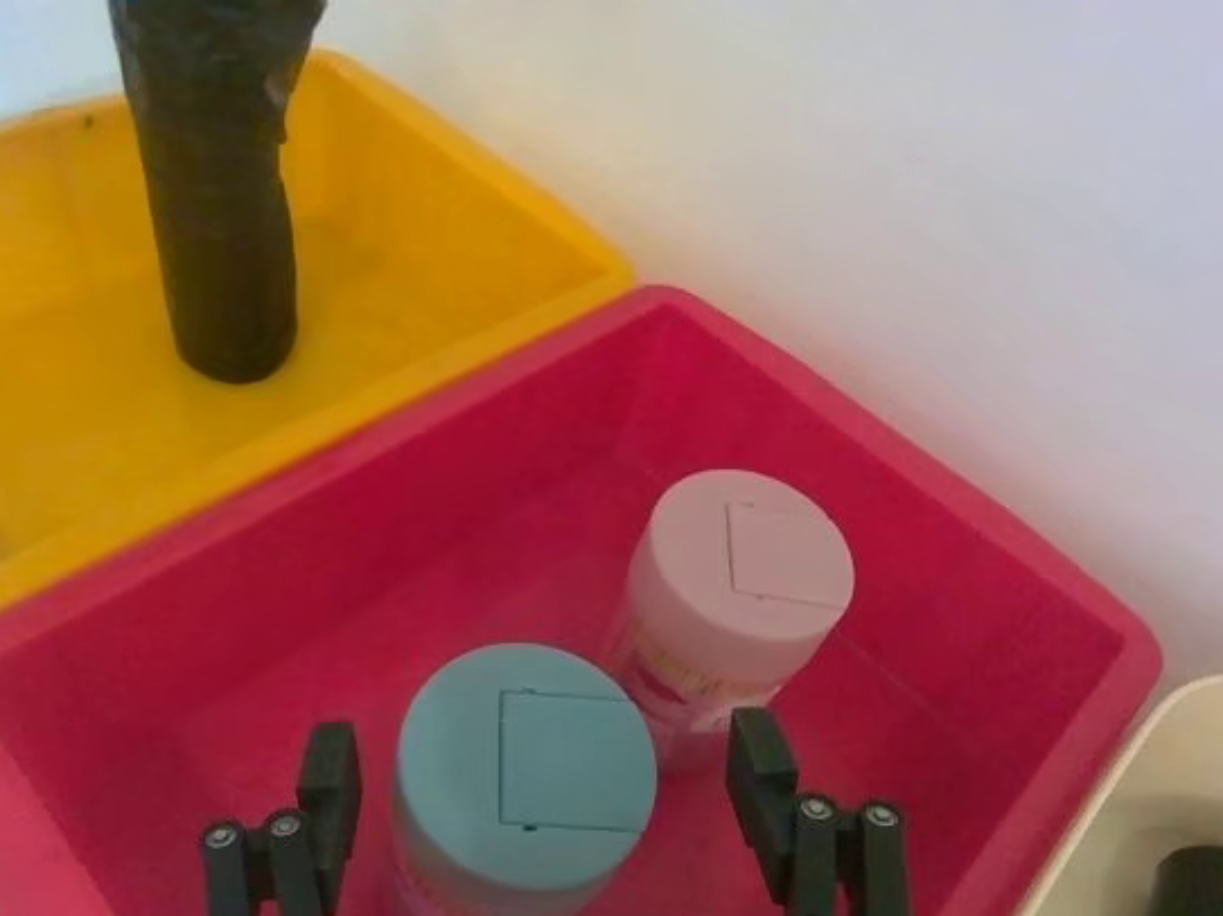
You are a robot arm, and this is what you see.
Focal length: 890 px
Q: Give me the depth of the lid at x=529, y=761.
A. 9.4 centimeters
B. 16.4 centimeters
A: B
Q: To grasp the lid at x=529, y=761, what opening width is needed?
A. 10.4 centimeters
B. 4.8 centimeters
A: B
